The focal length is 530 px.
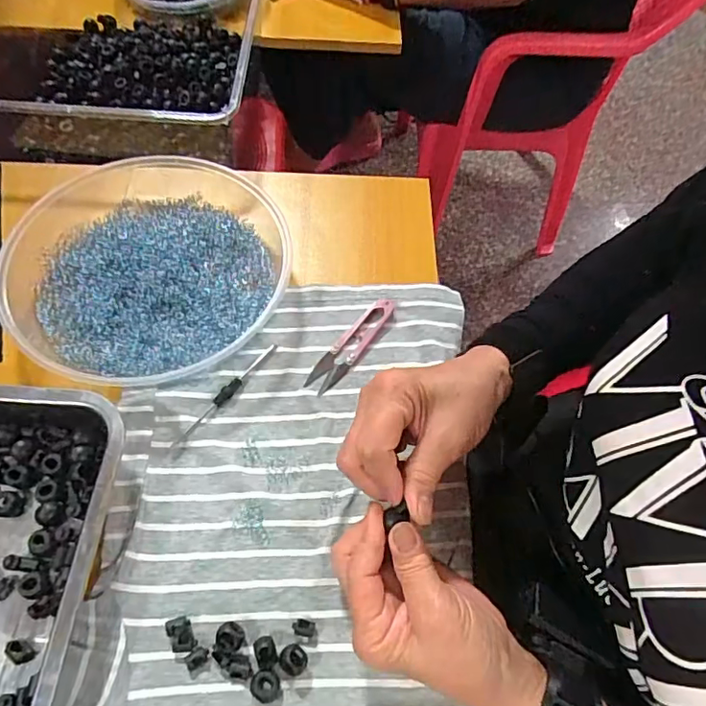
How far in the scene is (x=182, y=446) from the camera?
397 mm

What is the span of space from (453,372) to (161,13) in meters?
0.654

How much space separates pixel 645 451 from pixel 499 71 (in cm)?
70.2

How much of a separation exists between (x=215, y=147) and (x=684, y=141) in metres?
1.377

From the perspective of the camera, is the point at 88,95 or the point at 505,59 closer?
the point at 88,95

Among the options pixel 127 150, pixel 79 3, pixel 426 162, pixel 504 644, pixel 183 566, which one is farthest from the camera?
pixel 426 162

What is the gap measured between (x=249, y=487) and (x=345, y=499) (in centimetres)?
7.0

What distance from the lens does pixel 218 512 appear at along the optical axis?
1.235 ft

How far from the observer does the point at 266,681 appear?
326 mm

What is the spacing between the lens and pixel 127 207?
0.499 meters

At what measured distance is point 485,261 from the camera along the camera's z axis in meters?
1.205

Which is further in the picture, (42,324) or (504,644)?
(42,324)

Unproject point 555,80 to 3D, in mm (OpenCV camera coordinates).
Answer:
(327, -439, 864)

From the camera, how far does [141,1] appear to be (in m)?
0.693

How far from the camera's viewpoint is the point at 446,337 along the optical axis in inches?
17.97

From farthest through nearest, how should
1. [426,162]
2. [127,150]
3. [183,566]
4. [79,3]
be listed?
[426,162] → [79,3] → [127,150] → [183,566]

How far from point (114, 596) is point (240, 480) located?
106 millimetres

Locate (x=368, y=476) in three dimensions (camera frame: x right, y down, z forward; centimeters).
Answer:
(1.0, 7.5, 32.4)

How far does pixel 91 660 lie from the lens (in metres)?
0.326

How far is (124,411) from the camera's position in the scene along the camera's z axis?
40.3 cm

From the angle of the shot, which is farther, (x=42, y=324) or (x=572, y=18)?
(x=572, y=18)

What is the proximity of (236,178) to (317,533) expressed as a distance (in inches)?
12.31

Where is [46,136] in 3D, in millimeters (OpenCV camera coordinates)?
(-344, -242, 600)
